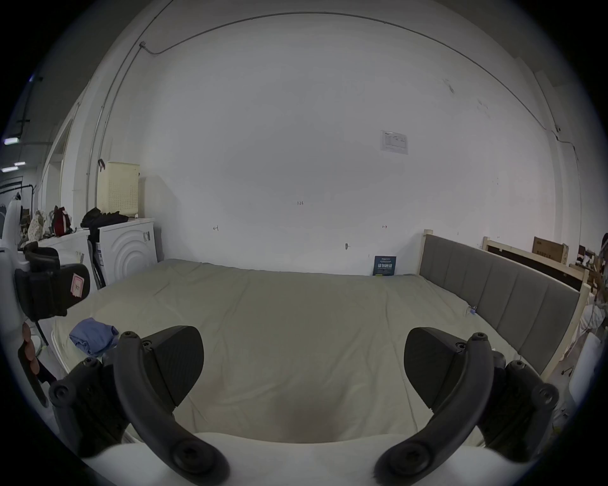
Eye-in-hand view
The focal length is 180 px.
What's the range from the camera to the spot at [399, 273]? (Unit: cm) 125.8 centimeters, roughly.
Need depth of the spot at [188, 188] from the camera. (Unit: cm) The spot at [188, 188] sits about 122.1 centimeters away.
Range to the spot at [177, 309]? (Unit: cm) Depth: 60.3 centimeters.
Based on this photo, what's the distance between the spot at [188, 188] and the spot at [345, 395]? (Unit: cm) It's about 159.3 centimeters.
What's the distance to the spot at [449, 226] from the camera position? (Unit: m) Looks like 1.167 meters.
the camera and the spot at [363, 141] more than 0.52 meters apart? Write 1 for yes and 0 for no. 1
